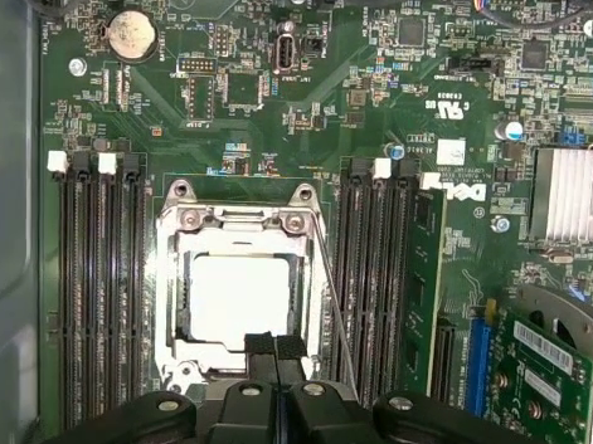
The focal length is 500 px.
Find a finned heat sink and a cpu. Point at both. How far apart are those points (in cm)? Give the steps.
Finned heat sink: at (588, 190), depth: about 22.4 cm
Cpu: at (241, 297), depth: about 22.4 cm
Difference in the image plane: about 16.5 cm
Depth difference = 22.4 - 22.4 = 0.0 cm
Total distance = sqrt(difference in the image plane^2 + depth difference^2) = sqrt(16.5^2 + 0.0^2) = 16.5 cm
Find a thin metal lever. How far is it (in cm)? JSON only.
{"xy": [335, 297], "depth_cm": 23.0}
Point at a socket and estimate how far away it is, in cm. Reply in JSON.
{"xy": [176, 223], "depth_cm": 22.3}
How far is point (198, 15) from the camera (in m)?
0.220
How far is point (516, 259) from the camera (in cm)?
23.7
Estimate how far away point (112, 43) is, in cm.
21.3
